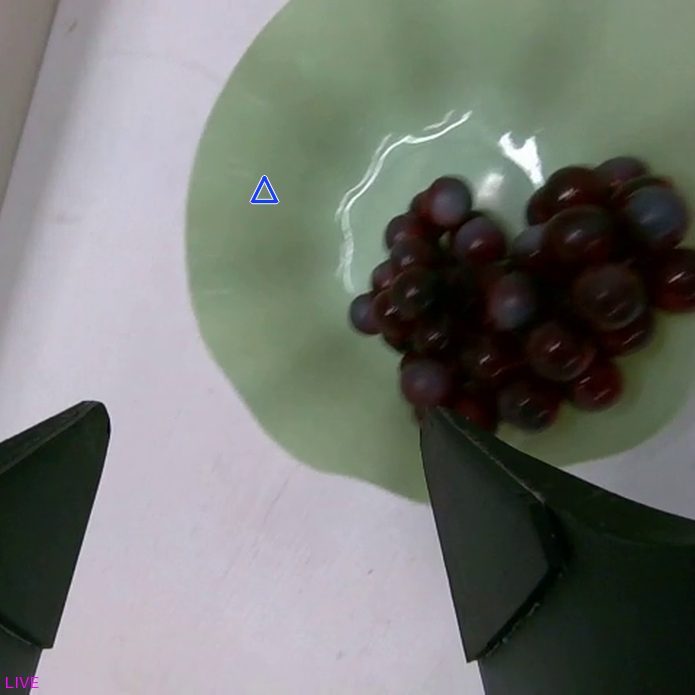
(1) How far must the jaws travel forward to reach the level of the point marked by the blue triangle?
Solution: 16.1cm
